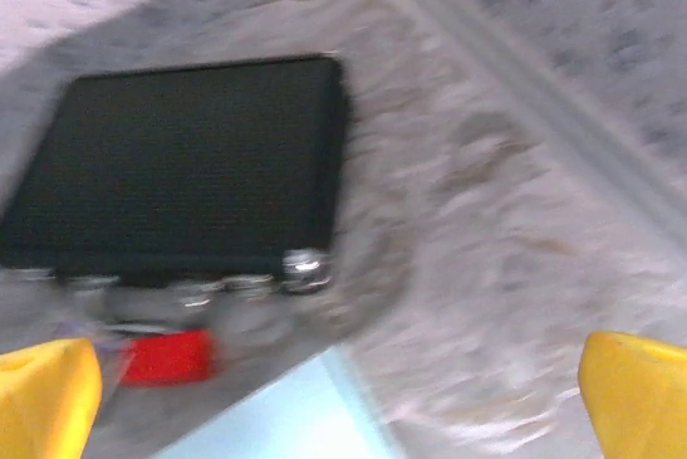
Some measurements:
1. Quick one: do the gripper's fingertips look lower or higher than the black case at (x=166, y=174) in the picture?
lower
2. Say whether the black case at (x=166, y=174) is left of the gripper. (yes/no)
yes
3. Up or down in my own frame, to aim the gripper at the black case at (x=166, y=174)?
down
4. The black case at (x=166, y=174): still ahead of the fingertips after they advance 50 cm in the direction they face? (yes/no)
no
